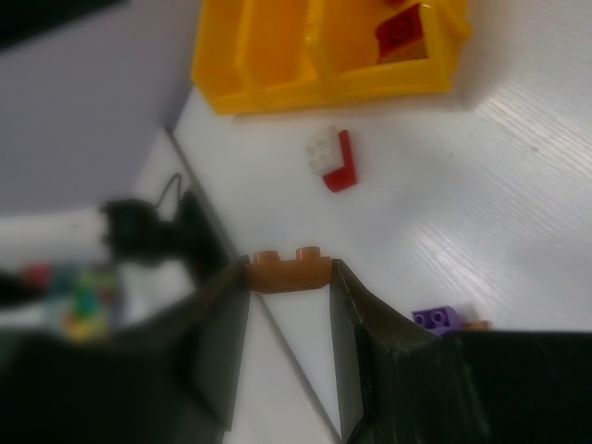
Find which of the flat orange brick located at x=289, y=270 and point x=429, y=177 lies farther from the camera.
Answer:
point x=429, y=177
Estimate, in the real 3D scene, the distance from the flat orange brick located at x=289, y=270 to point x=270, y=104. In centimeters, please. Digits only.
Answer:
36.4
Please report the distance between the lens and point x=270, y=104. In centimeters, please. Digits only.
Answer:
45.2
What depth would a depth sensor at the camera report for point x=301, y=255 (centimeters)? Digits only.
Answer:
13.4
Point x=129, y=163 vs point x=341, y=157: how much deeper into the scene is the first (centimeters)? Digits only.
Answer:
39.0
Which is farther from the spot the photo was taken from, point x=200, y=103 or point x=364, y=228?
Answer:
point x=200, y=103
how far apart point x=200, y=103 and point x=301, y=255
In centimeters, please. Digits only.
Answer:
59.3
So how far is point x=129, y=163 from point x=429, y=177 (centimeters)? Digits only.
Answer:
65.8
